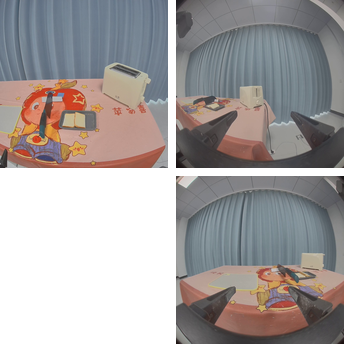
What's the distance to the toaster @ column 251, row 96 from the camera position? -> I'd say 0.391 m.
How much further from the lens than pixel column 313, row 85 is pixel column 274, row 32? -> 0.197 m.
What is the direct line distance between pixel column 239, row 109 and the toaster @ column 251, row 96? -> That's roughly 0.123 m.
